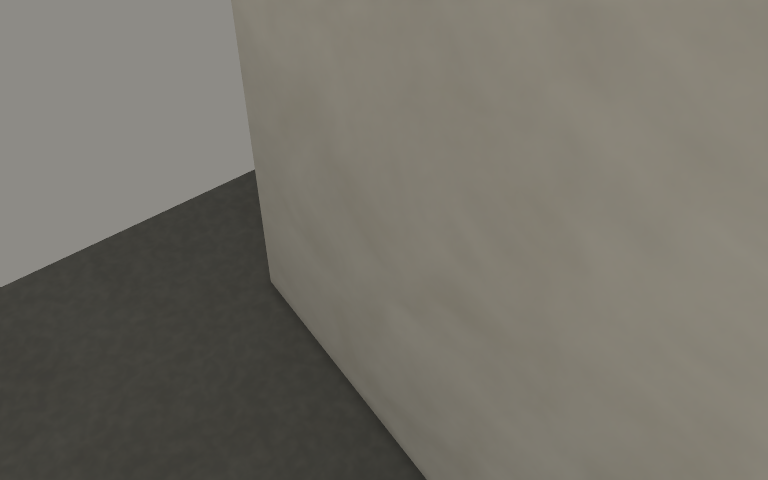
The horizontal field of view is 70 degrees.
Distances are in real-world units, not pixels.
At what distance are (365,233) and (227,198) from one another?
1.426 meters

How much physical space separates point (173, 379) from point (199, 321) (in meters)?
0.249

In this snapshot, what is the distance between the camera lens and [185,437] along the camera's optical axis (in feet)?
6.273

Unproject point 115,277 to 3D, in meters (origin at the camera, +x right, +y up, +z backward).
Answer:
(-1.114, -0.156, -2.266)

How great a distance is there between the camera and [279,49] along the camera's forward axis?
4.048 feet

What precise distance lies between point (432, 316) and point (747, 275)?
2.408 ft

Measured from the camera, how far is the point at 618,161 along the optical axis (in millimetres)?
662

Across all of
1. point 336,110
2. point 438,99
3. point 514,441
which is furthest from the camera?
point 514,441

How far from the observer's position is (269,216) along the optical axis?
189.5cm

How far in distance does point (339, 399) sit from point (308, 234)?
723mm

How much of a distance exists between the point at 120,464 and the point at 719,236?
1.923 metres

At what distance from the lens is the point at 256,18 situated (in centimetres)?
125.1

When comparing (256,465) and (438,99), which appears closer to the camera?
(438,99)

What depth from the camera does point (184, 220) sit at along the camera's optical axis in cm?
247.2

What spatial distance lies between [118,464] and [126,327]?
1.713ft

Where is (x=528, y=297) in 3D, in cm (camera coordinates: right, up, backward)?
(24.8, -9.9, -93.6)

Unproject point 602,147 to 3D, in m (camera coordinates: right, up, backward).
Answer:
(0.269, 0.114, -0.671)

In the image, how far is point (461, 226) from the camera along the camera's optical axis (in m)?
0.994

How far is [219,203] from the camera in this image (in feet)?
8.360

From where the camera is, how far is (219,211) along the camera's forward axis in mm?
2520

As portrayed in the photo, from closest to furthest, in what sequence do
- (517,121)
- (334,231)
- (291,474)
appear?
(517,121) → (334,231) → (291,474)

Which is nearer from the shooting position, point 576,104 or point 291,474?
point 576,104

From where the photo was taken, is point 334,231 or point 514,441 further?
point 334,231
